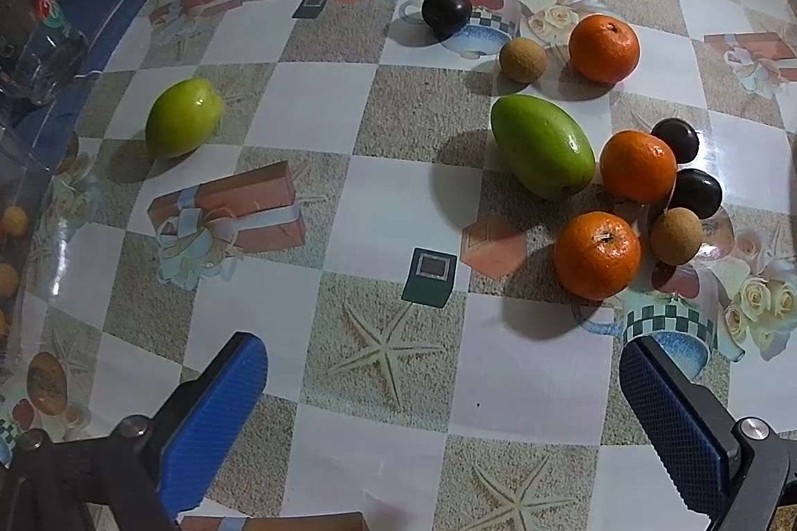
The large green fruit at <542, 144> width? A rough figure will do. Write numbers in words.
four centimetres
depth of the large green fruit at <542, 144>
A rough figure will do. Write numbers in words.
seventeen centimetres
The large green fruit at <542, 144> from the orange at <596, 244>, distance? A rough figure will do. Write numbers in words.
five centimetres
